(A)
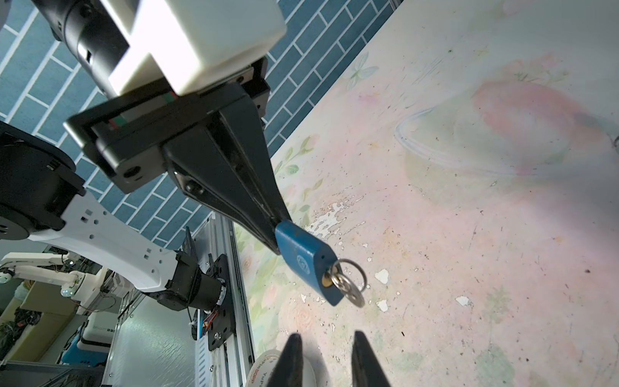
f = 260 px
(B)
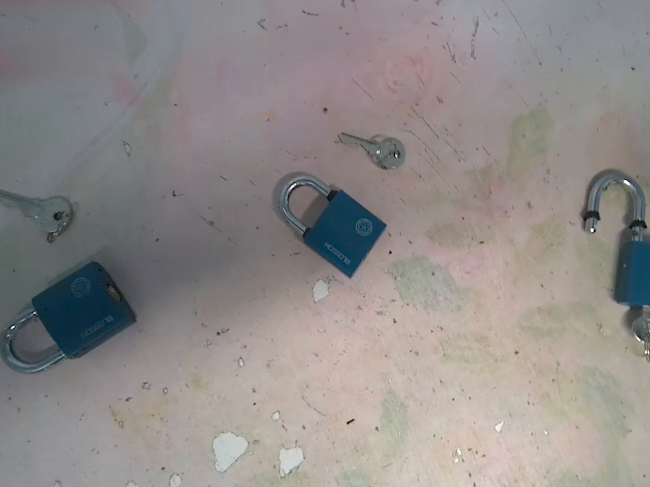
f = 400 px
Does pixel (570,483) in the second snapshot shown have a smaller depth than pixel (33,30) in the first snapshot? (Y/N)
Y
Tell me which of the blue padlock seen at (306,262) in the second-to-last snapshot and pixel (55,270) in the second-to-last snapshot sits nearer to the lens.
blue padlock seen at (306,262) in the second-to-last snapshot
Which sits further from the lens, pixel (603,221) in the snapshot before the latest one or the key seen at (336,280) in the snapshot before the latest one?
pixel (603,221) in the snapshot before the latest one
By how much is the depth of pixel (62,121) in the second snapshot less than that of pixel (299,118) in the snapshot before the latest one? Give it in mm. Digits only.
497
